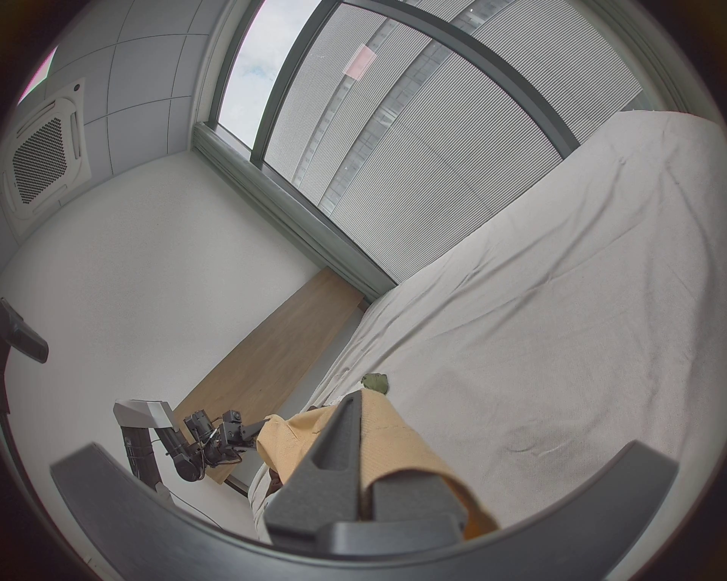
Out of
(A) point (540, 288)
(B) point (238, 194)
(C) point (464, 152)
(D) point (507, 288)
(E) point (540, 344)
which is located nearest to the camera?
(E) point (540, 344)

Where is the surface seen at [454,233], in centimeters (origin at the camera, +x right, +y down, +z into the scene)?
(53.8, -34.3, 107.3)

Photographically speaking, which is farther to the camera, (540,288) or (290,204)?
(290,204)

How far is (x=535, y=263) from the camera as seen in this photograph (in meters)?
0.373

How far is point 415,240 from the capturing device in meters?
1.220

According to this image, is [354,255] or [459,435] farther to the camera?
[354,255]

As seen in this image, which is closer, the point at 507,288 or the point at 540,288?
the point at 540,288

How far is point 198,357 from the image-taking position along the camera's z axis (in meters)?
0.828

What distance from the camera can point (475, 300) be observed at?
19.37 inches

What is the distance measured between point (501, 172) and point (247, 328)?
5.409ft

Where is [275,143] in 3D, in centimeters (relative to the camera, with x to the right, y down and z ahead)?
(-70.9, -119.1, 126.9)

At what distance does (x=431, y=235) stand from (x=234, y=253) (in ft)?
4.394

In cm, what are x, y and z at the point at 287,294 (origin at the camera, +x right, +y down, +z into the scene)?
(-52.5, 2.2, 132.4)

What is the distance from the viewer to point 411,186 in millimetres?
1053

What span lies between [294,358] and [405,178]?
122.6 cm

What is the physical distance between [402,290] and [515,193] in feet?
2.749

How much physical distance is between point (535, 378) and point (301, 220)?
1.458 metres

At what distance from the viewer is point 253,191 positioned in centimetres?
134.0

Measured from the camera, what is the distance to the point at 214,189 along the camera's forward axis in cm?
135.2

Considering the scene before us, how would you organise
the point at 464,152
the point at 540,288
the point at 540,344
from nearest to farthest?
the point at 540,344
the point at 540,288
the point at 464,152

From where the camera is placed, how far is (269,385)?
3.004ft

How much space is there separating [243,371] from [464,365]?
1015 mm

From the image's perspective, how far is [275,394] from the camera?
35.64 inches
